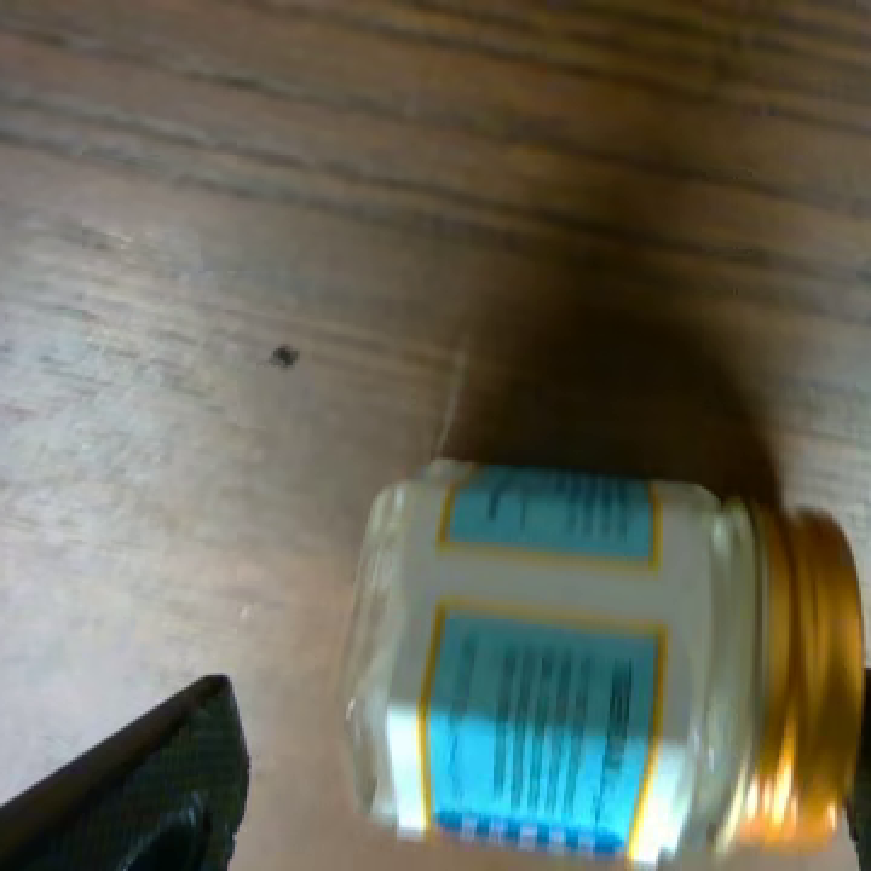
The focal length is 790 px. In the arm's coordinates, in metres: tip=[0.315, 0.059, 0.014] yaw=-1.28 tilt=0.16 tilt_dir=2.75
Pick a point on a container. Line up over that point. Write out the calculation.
Container: at (603, 661)
Going straight down, the gripper lands at: (541, 715)
Gap right in the picture ≈ 0.007 m
Gap up in the picture ≈ 0.019 m
Picture right, in the arm's axes = (cos(yaw), sin(yaw)) = (cos(-1.28), sin(-1.28)) = (0.287, -0.958)
Picture up, in the arm's axes = (-sin(yaw), cos(yaw)) = (0.958, 0.287)
Move = gap right * picture right + gap up * picture up = 0.007 * (0.287, -0.958) + 0.019 * (0.958, 0.287) = (0.020, -0.001) m
Goal = tip + move = (0.315, 0.059) + (0.020, -0.001) = (0.335, 0.058) m
Distance to move = sqrt(0.020^2 + (-0.001)^2) = 0.02002 m
Lined up before moving (within 0.02 m)? 0.02002 >= 0.02, so no
